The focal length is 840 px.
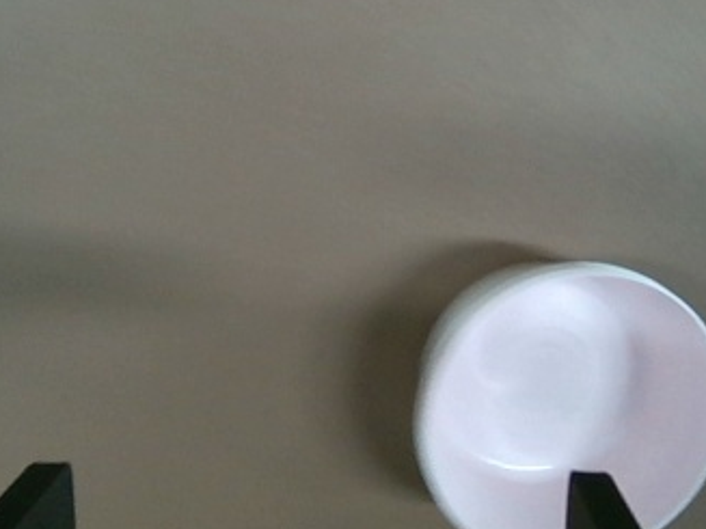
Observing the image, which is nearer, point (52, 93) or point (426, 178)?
point (52, 93)

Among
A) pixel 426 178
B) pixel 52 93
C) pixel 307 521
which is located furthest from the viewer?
pixel 307 521

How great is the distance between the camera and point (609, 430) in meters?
0.340

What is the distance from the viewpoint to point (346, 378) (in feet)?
1.126

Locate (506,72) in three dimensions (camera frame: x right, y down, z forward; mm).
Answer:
(60, -75, 321)

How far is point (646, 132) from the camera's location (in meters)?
0.334

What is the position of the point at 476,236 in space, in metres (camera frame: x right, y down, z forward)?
(0.050, -0.012, 0.335)

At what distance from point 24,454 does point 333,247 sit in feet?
0.477

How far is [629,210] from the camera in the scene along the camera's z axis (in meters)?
0.341

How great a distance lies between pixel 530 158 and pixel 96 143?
167mm

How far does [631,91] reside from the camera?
0.329 m

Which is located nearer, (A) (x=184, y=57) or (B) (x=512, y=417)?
(A) (x=184, y=57)

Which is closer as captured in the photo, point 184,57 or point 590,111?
point 184,57

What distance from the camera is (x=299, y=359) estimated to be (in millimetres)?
339

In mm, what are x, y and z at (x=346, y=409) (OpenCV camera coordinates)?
(-2, 58, 346)

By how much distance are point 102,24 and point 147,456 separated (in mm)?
168

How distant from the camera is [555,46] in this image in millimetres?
321

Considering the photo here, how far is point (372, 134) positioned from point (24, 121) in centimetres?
12.9

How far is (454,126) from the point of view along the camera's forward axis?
0.324 meters

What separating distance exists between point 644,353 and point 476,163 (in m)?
0.100

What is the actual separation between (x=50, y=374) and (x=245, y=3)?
0.160 m

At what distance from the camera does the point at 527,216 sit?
336mm

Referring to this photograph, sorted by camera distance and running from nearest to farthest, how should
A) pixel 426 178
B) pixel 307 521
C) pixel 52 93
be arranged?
pixel 52 93 → pixel 426 178 → pixel 307 521
